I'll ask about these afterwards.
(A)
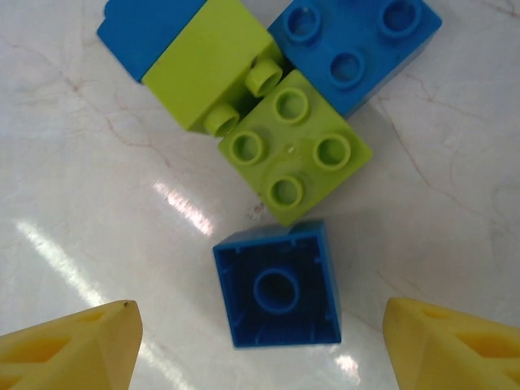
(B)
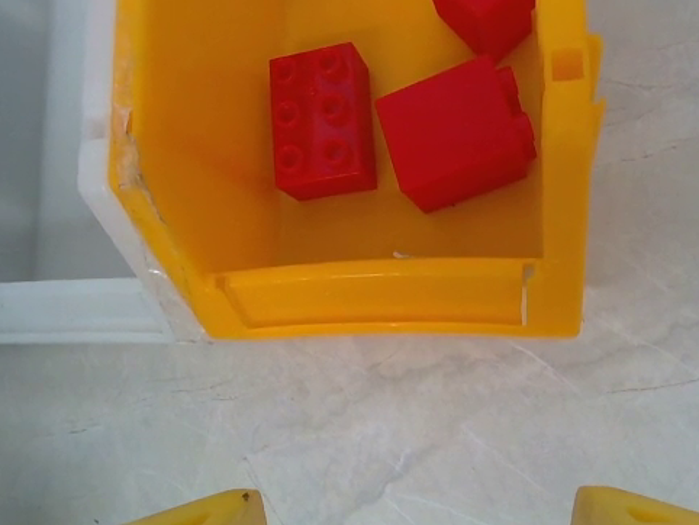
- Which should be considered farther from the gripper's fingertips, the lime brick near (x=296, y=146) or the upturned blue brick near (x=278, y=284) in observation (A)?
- The lime brick
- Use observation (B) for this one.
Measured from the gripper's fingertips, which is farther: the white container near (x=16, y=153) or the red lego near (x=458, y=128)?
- The white container
